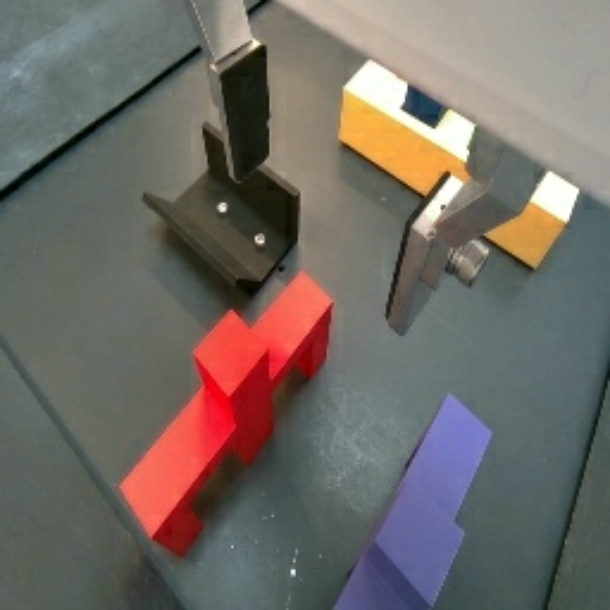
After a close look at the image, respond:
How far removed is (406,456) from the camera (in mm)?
284

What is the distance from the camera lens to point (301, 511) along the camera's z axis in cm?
26.7

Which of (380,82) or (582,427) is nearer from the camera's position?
(582,427)

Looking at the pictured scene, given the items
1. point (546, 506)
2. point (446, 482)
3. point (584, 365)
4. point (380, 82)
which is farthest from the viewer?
point (380, 82)

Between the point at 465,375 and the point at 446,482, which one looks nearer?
the point at 446,482

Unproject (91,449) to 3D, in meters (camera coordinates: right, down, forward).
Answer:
(-0.158, 0.083, 0.283)

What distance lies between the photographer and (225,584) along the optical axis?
24.7 cm

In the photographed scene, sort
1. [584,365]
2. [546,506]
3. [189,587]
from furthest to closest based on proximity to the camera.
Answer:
1. [584,365]
2. [546,506]
3. [189,587]

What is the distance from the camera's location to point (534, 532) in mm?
263

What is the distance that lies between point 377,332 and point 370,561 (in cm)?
16.4

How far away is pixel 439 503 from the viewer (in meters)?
0.206

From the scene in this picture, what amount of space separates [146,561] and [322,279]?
0.720 feet

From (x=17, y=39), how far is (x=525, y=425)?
1.857 feet

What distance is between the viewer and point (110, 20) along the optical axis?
0.445 meters

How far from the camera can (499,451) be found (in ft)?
0.940

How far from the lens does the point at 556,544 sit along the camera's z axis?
10.24 inches

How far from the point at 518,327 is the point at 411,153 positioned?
163mm

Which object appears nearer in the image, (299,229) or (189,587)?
(189,587)

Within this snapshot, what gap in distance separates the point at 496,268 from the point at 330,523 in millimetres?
244

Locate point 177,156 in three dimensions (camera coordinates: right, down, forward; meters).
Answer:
(-0.137, -0.127, 0.422)

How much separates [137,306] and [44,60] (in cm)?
25.2

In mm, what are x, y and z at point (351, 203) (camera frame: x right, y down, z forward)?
(57, -80, 395)

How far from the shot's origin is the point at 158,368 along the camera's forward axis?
0.312m
